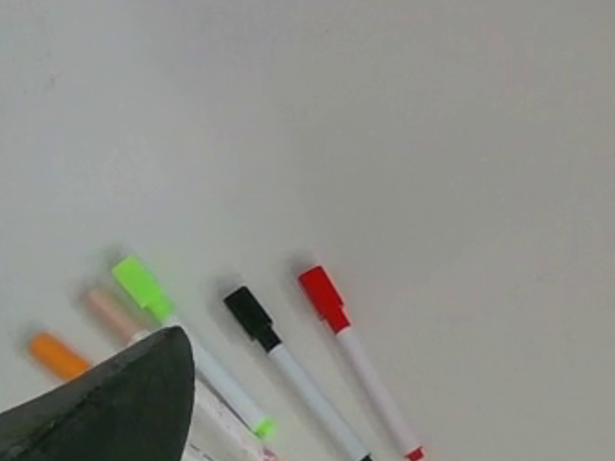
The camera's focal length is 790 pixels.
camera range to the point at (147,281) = 39 centimetres
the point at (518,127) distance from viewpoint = 43 centimetres
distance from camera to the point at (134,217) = 41 centimetres
